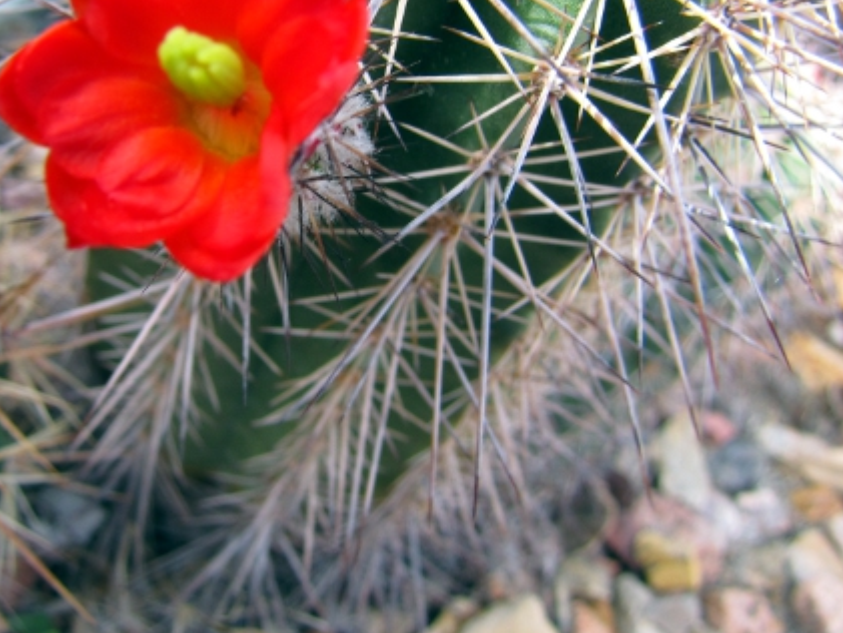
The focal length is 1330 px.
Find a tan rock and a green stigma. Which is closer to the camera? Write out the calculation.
Tan rock: pixel (833, 463), depth ≈ 31.8 cm
Green stigma: pixel (201, 67), depth ≈ 14.6 cm
Compare the depths: 14.6 < 31.8
Answer: green stigma
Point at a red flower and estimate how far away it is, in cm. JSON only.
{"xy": [185, 83], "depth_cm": 14.7}
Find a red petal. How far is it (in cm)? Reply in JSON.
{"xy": [79, 91], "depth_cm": 15.1}
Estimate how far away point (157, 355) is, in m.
0.228
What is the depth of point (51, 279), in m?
0.280
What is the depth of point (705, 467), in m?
0.315
